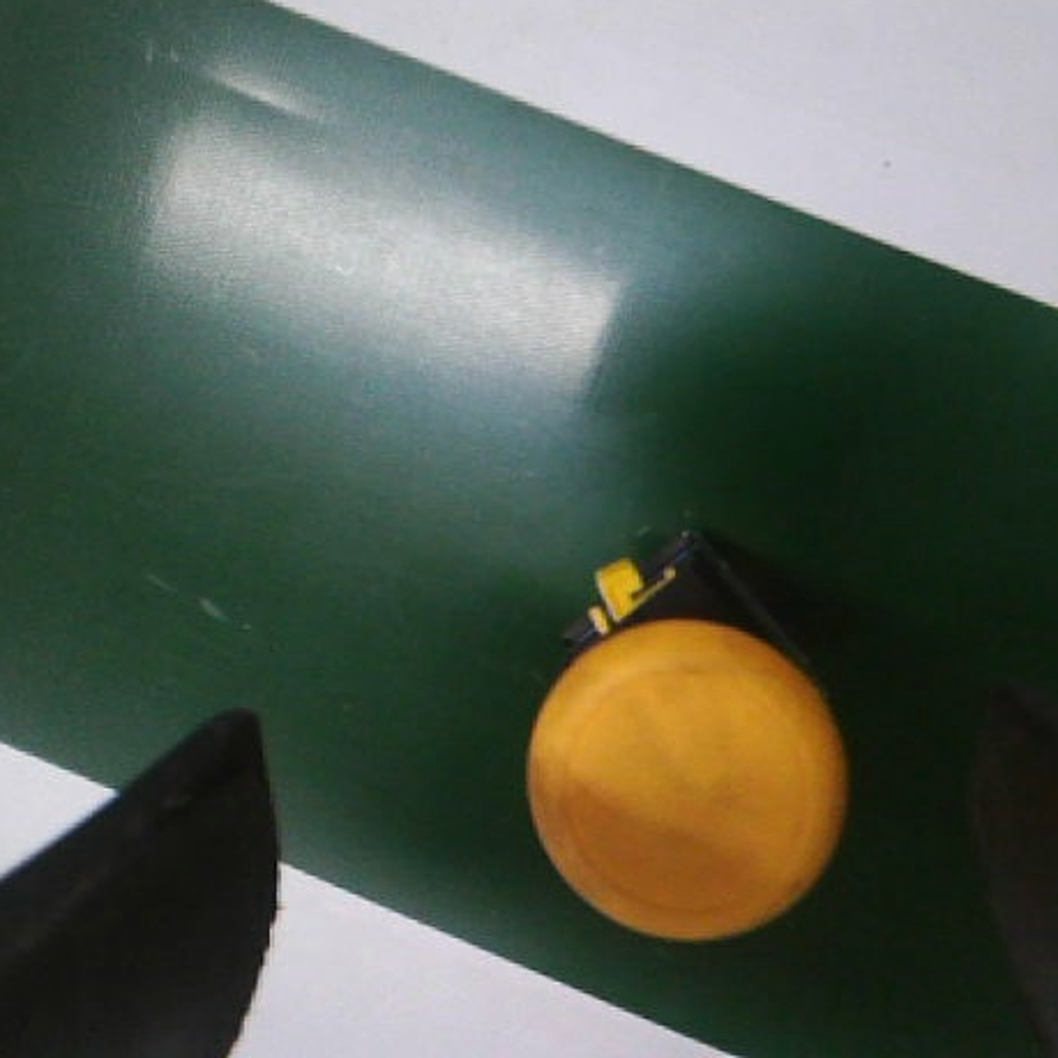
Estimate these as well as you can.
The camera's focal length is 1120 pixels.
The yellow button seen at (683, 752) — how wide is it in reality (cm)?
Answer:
3.8
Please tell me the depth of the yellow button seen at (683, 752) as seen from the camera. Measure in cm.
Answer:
13.3
